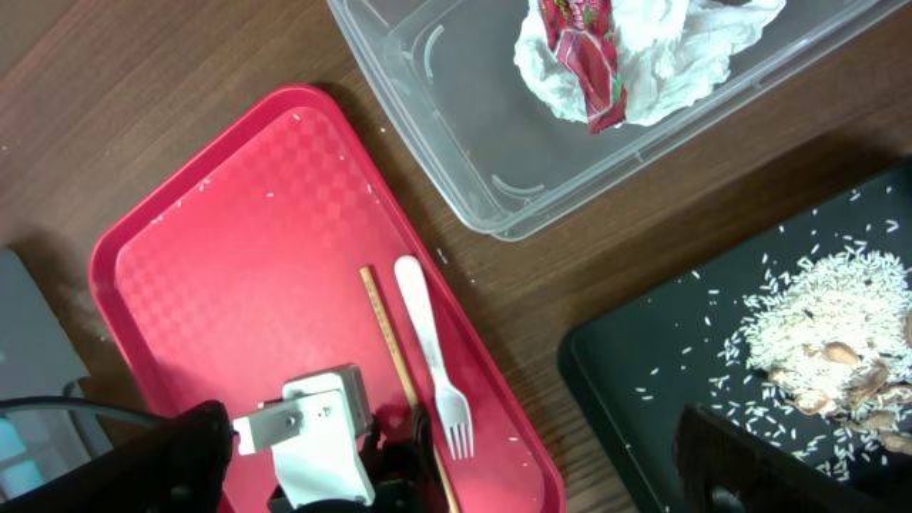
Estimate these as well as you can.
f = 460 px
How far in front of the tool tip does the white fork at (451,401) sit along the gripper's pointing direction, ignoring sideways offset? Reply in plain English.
Looking down the gripper's axis, the fingertips are behind the white fork at (451,401) by 8.1 inches.

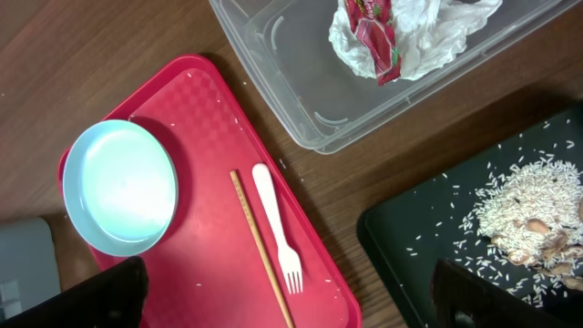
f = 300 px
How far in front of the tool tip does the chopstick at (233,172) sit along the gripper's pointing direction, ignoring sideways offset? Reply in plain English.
Looking down the gripper's axis, the fingertips are behind the chopstick at (233,172) by 10.3 inches.

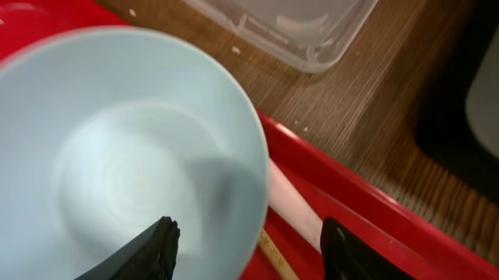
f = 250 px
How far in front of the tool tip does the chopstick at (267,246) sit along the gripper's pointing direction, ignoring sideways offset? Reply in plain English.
Looking down the gripper's axis, the fingertips are behind the chopstick at (267,246) by 0.9 inches.

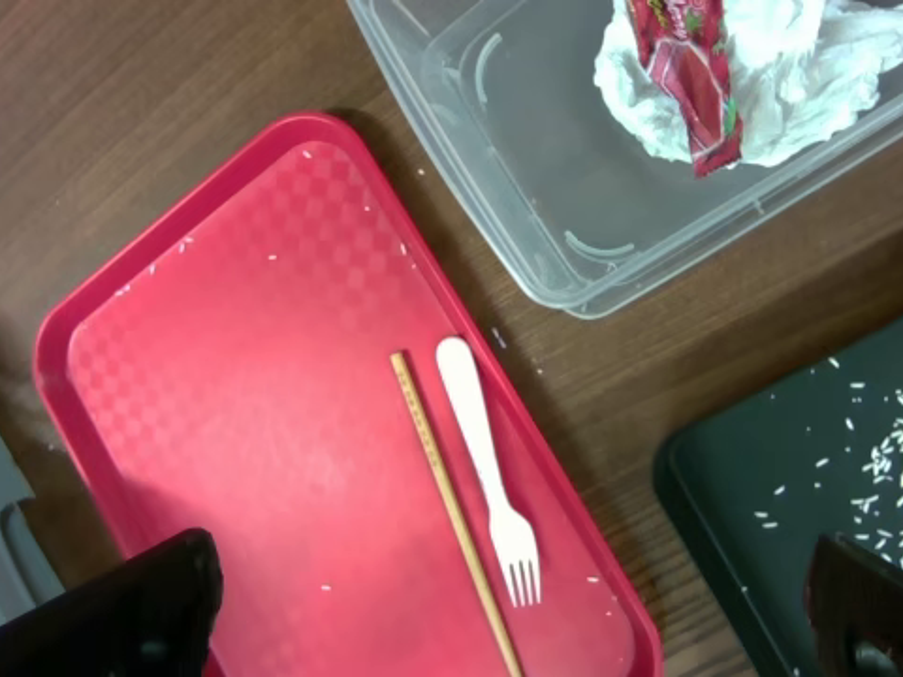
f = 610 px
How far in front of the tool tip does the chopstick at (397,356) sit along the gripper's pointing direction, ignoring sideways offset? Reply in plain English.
Looking down the gripper's axis, the fingertips are behind the chopstick at (397,356) by 10.3 inches.

